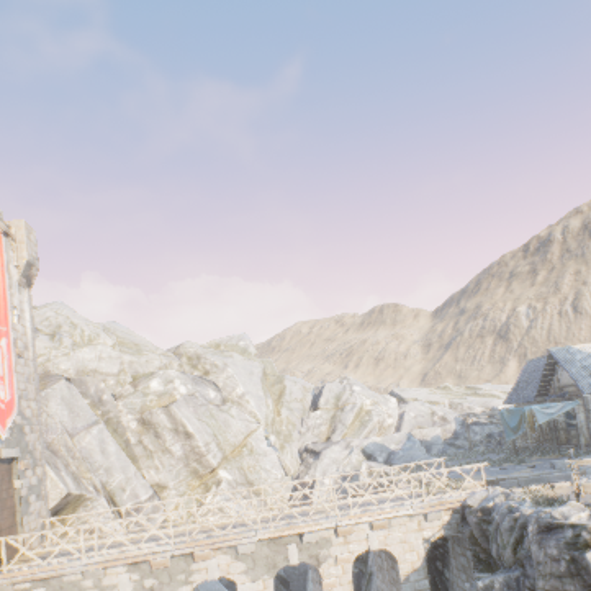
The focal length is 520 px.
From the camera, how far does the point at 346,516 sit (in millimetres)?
18621

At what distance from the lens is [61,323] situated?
3699cm

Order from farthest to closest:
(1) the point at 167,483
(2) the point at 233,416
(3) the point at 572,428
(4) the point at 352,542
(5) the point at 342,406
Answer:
1. (5) the point at 342,406
2. (2) the point at 233,416
3. (1) the point at 167,483
4. (3) the point at 572,428
5. (4) the point at 352,542

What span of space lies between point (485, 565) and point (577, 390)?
15271mm

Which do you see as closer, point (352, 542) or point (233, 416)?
point (352, 542)

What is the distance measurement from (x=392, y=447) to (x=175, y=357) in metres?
18.5

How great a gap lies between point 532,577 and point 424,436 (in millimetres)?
26658

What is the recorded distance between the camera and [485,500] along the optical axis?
18312mm

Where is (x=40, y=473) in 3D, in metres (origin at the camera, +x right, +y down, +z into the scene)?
(-11.53, 8.29, 23.58)

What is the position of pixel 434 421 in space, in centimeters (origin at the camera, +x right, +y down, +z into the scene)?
(1195, 1100, 4285)

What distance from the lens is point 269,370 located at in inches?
2025

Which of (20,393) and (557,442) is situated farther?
(557,442)

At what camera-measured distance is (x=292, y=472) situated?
36755 mm

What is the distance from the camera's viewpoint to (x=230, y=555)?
59.4 ft

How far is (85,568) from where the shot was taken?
682 inches

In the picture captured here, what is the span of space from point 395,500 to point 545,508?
731cm

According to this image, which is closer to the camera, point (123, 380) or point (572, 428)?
point (572, 428)

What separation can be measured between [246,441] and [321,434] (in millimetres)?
6402

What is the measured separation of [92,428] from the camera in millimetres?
30606

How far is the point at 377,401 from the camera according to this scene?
4280 cm

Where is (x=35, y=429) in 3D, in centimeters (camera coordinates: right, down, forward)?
(-1176, 632, 2395)

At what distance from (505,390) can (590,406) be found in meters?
26.2

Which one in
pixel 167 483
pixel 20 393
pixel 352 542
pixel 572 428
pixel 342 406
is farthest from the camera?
pixel 342 406
